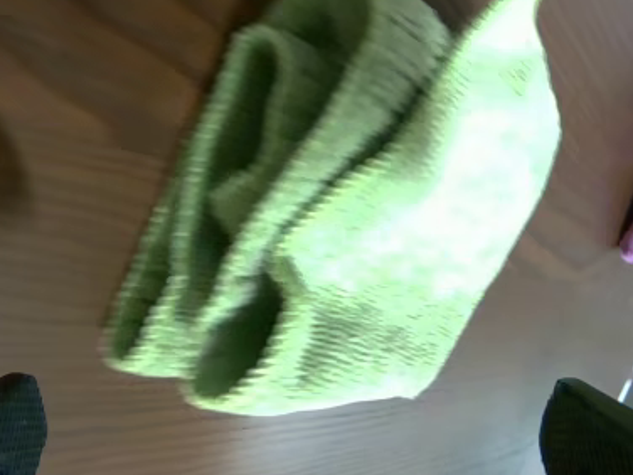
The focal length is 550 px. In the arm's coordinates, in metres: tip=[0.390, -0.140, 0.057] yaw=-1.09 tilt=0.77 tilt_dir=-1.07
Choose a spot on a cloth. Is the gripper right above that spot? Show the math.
Cloth: at (359, 211)
Going straight down, the gripper lands at: (100, 261)
Gap right in the image: about 0.049 m
Gap up in the image: about 0.013 m
Image right, in the arm's axes = (cos(yaw), sin(yaw)) = (cos(-1.09), sin(-1.09)) = (0.462, -0.887)
Image up, in the arm's axes = (-sin(yaw), cos(yaw)) = (0.887, 0.462)
Move = gap right * image right + gap up * image up = 0.049 * (0.462, -0.887) + 0.013 * (0.887, 0.462) = (0.034, -0.037) m
Target = tip + move = (0.390, -0.140) + (0.034, -0.037) = (0.424, -0.177) m
Distance to move = sqrt(0.034^2 + (-0.037)^2) = 0.050 m
Lined up (within 0.02 m)? 0.050 >= 0.02, so no
